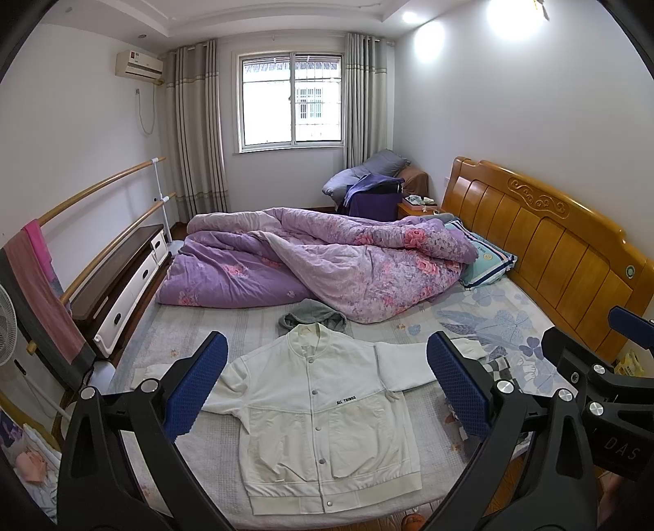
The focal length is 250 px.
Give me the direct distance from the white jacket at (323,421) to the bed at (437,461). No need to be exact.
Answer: approximately 35cm
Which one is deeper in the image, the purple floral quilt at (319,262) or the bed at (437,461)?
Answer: the purple floral quilt
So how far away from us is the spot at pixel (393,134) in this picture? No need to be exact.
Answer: approximately 295cm
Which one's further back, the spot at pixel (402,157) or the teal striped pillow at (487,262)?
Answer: the spot at pixel (402,157)
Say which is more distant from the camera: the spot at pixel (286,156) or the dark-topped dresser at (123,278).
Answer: the spot at pixel (286,156)
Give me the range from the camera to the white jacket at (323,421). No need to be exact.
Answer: approximately 61cm
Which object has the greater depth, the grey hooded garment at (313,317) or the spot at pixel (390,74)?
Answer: the spot at pixel (390,74)
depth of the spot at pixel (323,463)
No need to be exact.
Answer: approximately 49cm
